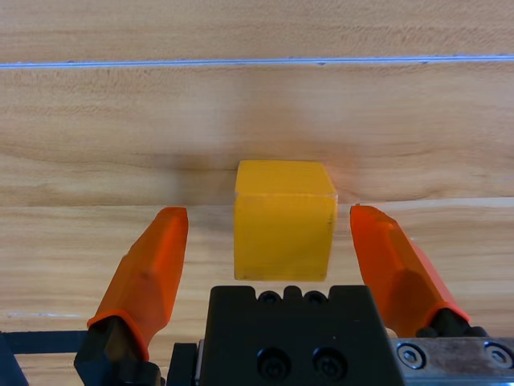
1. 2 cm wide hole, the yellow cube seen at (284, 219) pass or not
No.
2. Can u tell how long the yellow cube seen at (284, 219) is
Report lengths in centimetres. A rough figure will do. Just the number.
5
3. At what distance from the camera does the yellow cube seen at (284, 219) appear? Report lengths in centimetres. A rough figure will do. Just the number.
12
